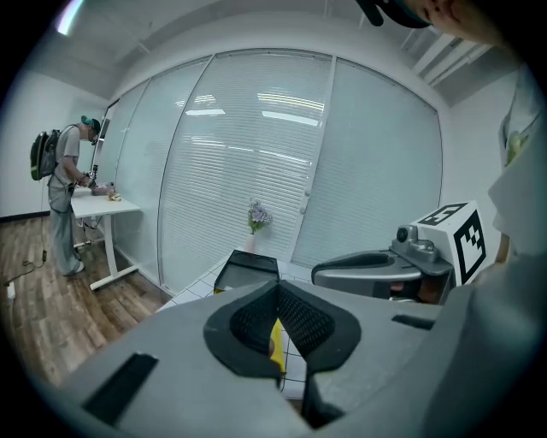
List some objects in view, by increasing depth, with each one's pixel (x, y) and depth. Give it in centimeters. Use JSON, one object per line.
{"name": "black plastic box", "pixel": [242, 269], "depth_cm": 45.7}
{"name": "purple flower bouquet", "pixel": [258, 217], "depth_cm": 61.7}
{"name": "pink vase", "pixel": [250, 240], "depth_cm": 69.7}

